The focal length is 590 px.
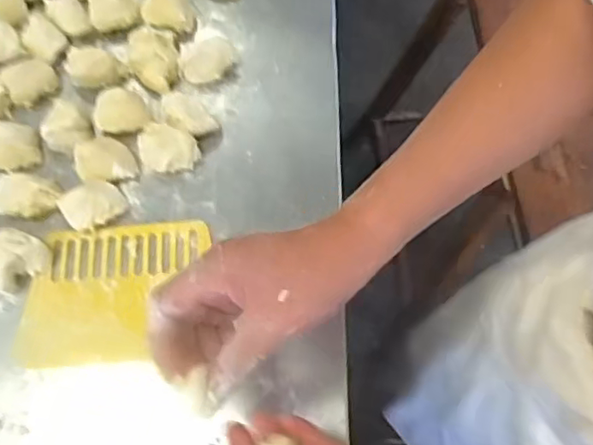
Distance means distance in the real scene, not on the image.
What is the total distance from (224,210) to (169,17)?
21.9cm

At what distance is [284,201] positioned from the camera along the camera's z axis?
1.725 ft

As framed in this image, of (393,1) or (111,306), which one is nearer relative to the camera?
(111,306)

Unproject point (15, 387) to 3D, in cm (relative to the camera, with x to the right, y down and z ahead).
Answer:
(-22.5, 13.2, 46.6)

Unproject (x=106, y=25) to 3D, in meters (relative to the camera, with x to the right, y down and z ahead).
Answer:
(-0.193, -0.200, 0.590)

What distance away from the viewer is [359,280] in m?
0.36

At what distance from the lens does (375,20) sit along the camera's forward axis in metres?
1.71

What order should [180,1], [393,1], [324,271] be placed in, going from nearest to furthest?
[324,271] → [180,1] → [393,1]

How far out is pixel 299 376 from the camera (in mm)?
532

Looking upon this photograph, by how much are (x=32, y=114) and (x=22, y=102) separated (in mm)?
14

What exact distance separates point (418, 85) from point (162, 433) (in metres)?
1.05

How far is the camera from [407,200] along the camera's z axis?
372 millimetres

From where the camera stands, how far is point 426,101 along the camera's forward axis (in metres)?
1.35

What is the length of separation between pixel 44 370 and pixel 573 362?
39.6 cm

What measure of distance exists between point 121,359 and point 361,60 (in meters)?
1.45

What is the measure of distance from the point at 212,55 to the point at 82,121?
13.9 cm

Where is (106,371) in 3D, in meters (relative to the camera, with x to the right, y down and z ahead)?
(-0.155, 0.122, 0.475)

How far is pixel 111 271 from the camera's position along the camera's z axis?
507 mm

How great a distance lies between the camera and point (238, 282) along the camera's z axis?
0.34 metres

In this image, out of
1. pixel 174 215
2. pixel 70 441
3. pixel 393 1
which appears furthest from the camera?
pixel 393 1

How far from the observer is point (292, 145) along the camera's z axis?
54.5 cm

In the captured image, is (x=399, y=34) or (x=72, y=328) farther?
(x=399, y=34)

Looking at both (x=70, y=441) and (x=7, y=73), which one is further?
(x=7, y=73)
